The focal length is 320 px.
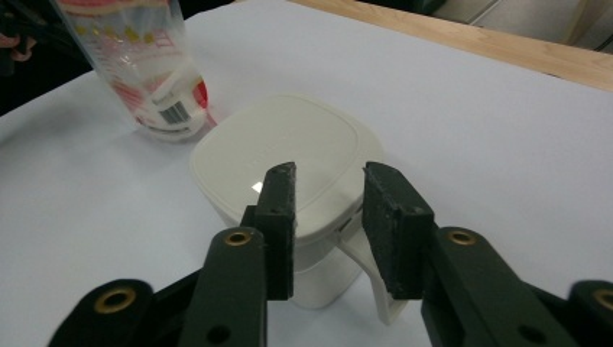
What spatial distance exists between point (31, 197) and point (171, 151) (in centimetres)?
15.6

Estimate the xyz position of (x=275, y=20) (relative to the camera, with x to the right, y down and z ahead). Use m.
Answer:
(-0.048, -0.239, 0.492)

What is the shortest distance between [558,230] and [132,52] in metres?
0.349

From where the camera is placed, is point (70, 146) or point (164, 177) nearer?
point (164, 177)

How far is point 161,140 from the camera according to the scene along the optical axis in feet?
1.151

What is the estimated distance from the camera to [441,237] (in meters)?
0.071

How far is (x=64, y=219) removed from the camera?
0.304m

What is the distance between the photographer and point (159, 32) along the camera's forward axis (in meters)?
0.259

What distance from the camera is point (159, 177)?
0.315 metres

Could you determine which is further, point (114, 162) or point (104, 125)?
point (104, 125)

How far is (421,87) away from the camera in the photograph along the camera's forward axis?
329mm

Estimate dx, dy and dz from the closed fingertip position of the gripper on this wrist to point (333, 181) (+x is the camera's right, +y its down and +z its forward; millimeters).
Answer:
(4, -3, 30)

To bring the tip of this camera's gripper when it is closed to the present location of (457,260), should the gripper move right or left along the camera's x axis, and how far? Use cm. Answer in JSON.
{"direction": "right", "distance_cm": 2.2}

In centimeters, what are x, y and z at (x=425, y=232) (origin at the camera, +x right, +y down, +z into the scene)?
(2.9, 1.4, 7.7)

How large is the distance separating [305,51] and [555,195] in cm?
31.6

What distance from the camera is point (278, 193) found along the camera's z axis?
86 mm

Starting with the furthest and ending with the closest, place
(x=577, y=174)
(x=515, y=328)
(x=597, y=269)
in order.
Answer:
(x=577, y=174) > (x=597, y=269) > (x=515, y=328)

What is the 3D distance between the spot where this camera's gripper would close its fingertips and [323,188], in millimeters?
27

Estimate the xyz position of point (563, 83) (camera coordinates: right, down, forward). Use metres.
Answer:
(0.243, -0.085, 0.295)

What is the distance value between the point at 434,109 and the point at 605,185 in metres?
0.140

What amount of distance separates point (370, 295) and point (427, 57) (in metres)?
0.280

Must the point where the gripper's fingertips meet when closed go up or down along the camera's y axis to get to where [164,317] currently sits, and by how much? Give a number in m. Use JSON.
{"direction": "down", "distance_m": 0.022}

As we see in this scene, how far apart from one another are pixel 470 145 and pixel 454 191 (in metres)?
0.053

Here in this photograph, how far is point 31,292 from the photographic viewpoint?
25.8cm

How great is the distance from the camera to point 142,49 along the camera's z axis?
26.1 cm

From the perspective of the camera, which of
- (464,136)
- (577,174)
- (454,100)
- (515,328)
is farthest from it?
(454,100)

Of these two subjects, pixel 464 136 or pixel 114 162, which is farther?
pixel 114 162
